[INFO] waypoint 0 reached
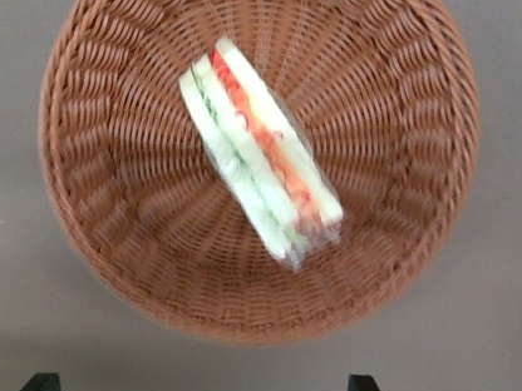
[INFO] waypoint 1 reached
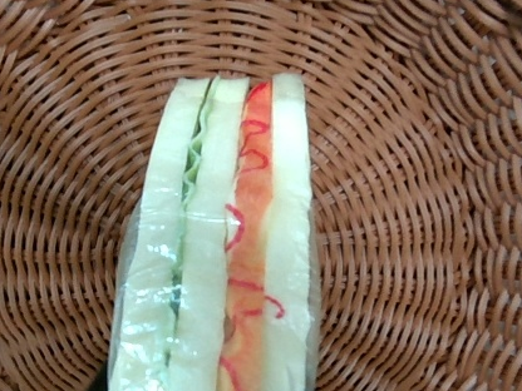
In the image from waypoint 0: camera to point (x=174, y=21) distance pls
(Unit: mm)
345 mm from the camera.
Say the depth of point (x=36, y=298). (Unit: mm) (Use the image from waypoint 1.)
It's 205 mm away.
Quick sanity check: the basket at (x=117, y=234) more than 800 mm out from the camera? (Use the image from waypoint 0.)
nope
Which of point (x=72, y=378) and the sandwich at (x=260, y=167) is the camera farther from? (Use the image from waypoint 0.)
Point (x=72, y=378) is further.
